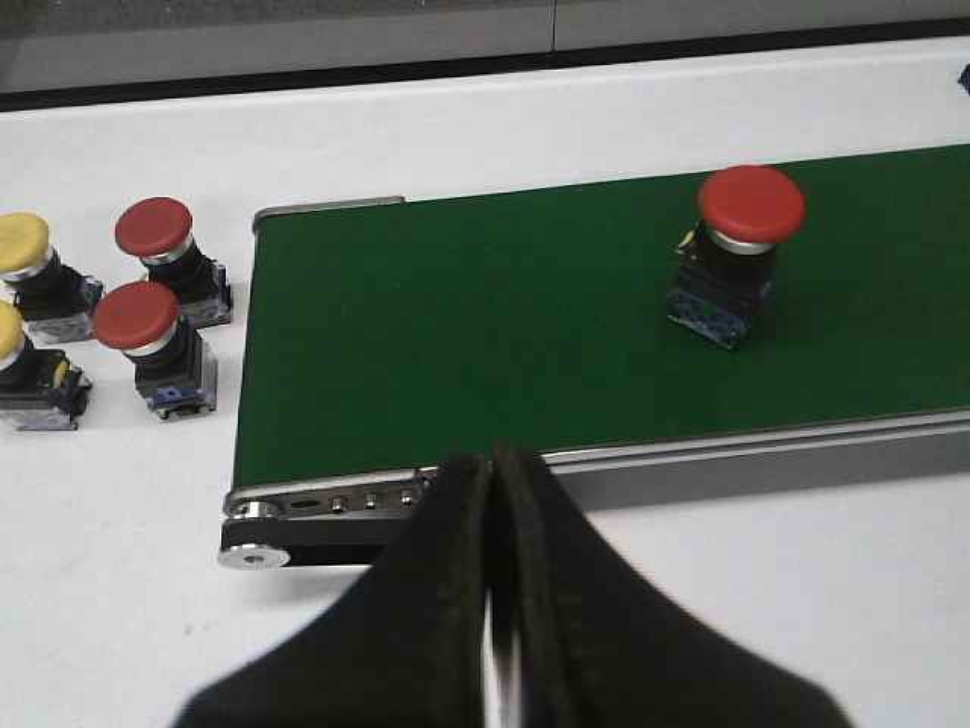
Input: How far ahead of your fingertips is the green conveyor belt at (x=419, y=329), counting only the way the gripper faces?
Output: Roughly 22.7 cm
Input: how much the gripper must go left-right, up-down and front-back for touching the red button at (x=752, y=203)?
Output: Right by 10.6 cm, up by 1.7 cm, forward by 19.2 cm
Input: How much left-right adjustment before the fingers are lined up with the green conveyor belt?
Output: Left by 2.8 cm
